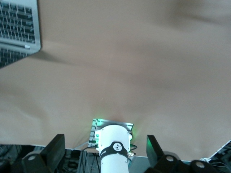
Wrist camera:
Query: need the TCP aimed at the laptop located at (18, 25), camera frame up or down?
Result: up
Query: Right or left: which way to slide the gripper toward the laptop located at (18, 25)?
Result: left
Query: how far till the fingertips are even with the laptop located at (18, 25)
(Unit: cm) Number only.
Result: 27.3
